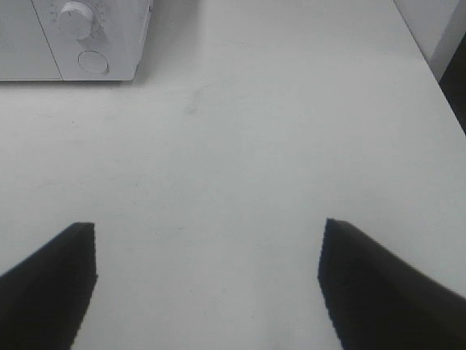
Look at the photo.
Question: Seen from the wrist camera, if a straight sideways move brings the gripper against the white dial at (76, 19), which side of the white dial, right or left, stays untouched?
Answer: left

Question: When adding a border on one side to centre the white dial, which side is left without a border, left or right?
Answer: right

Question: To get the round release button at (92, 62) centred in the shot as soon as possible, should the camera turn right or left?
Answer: left

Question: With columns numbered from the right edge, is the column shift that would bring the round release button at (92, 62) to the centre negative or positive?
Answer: negative

